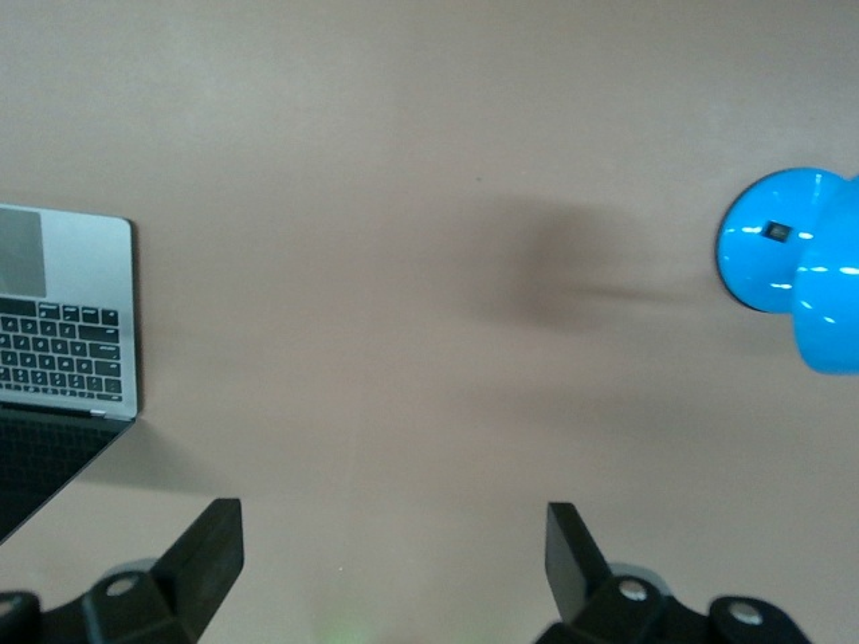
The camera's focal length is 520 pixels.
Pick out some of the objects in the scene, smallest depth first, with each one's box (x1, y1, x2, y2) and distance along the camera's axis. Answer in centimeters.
blue desk lamp: [717, 168, 859, 374], 48.3 cm
silver laptop: [0, 204, 138, 541], 53.7 cm

